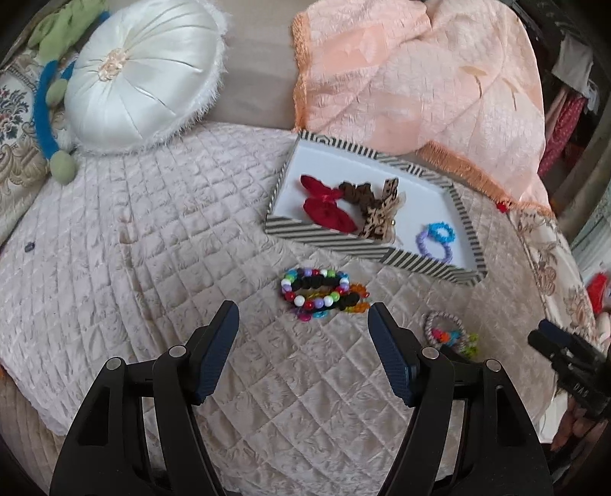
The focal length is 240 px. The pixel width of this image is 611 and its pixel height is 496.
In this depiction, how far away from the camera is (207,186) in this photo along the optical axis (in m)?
0.32

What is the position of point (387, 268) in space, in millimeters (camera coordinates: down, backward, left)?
(23, -288, -108)

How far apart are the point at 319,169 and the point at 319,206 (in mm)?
131

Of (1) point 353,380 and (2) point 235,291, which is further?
(2) point 235,291

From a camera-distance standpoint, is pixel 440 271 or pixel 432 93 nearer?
pixel 440 271

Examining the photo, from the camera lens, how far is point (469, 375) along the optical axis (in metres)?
0.06

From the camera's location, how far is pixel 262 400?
171mm

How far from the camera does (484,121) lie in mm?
367

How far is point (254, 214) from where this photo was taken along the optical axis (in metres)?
0.30

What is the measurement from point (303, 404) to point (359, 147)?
0.41m

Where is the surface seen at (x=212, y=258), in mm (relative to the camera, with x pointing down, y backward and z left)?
(10, -249, 100)

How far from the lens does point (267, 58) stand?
1.208 ft

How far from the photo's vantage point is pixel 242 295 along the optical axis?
0.752 ft

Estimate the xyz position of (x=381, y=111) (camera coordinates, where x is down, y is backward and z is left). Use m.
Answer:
(-0.288, -0.411, -0.165)

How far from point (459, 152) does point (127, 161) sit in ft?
2.29

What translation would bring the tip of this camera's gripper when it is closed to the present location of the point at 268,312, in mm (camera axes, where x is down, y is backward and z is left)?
(26, -93, 33)

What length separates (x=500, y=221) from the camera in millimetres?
462

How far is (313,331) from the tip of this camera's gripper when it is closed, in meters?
0.10

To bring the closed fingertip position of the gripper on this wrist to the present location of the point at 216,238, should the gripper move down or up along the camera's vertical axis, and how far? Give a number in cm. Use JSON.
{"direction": "up", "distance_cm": 4.8}

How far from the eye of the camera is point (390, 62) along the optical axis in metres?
0.34

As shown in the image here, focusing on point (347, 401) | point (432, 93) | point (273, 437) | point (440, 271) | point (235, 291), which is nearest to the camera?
point (273, 437)

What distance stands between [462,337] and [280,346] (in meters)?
0.22

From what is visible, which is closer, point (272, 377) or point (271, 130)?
point (272, 377)

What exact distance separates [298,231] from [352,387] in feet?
0.58

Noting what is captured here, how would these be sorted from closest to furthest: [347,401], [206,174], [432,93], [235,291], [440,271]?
[347,401] → [235,291] → [440,271] → [206,174] → [432,93]

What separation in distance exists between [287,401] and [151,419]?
0.427ft

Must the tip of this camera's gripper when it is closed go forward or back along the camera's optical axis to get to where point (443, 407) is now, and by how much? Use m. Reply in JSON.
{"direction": "back", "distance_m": 0.083}
